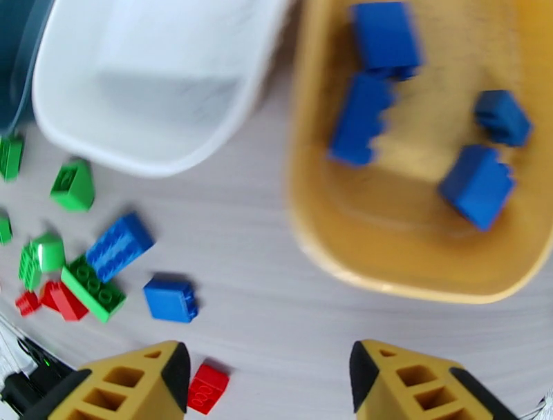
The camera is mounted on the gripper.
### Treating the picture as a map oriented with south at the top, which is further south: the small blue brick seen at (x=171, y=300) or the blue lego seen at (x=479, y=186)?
the blue lego

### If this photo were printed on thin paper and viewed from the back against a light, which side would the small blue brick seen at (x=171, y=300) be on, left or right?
right

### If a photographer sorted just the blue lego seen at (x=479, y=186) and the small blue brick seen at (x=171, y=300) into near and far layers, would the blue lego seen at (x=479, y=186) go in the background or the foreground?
the foreground

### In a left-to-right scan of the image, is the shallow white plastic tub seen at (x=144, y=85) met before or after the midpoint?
before

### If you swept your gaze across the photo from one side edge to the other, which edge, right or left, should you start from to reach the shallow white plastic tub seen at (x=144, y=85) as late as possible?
right

